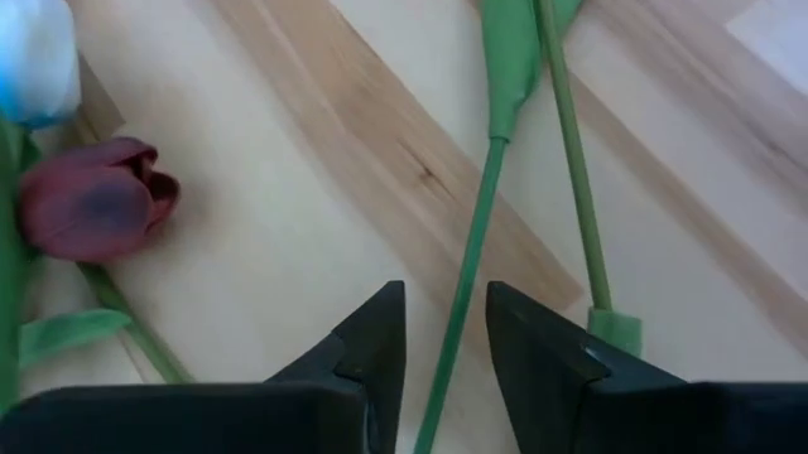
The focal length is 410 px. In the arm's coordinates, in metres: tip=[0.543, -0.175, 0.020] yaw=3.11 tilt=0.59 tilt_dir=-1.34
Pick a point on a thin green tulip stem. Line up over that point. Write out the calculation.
Thin green tulip stem: pixel (457, 303)
Spot straight below the gripper: (450, 304)
Offset right in the picture ≈ 0.002 m
Offset up in the picture ≈ 0.000 m
Picture right, in the arm's axes = (cos(yaw), sin(yaw)) = (cos(3.11), sin(3.11)) = (-1.000, 0.032)
Picture up, in the arm's axes = (-sin(yaw), cos(yaw)) = (-0.032, -1.000)
Move = offset right * picture right + offset up * picture up = 0.002 * (-1.000, 0.032) + 0.000 * (-0.032, -1.000) = (-0.002, 0.000) m
Target = tip + move = (0.543, -0.175) + (-0.002, 0.000) = (0.541, -0.175) m
Distance to move = sqrt((-0.002)^2 + 0.000^2) = 0.002 m
Already lined up (within 0.02 m)? 0.002 < 0.02, so yes
